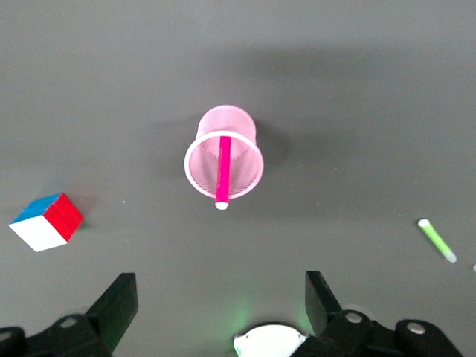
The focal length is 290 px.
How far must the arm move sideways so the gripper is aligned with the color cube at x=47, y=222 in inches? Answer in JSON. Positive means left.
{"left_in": 11.0}

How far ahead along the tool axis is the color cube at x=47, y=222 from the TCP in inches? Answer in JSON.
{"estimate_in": 10.3}

